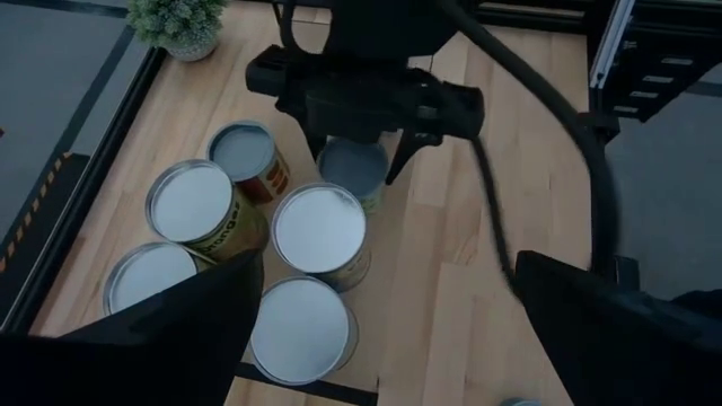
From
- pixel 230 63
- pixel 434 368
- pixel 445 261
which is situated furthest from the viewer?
pixel 230 63

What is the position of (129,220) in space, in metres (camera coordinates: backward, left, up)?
(-0.537, 0.347, -0.021)

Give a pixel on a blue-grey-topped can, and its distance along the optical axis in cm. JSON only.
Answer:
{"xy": [244, 152], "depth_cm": 33.9}

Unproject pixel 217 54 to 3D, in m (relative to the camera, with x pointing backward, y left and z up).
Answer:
(-0.644, 0.259, 0.269)

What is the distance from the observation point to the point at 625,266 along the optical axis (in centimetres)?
43.0

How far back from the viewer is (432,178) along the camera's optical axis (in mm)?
537

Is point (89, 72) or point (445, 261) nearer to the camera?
point (445, 261)

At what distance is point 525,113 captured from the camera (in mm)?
569

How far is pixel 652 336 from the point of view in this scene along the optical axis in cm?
6.4

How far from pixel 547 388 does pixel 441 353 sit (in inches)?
5.14

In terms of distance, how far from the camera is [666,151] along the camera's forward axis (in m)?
1.396

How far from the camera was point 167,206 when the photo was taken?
0.280 m

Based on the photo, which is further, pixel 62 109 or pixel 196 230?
pixel 62 109

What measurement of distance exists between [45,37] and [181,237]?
236.3cm

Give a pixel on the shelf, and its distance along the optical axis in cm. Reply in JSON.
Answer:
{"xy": [660, 79], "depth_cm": 65.2}

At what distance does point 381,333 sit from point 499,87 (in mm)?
451

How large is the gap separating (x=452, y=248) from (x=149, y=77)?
579mm

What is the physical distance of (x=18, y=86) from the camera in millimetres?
1752

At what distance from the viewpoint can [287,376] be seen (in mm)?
227
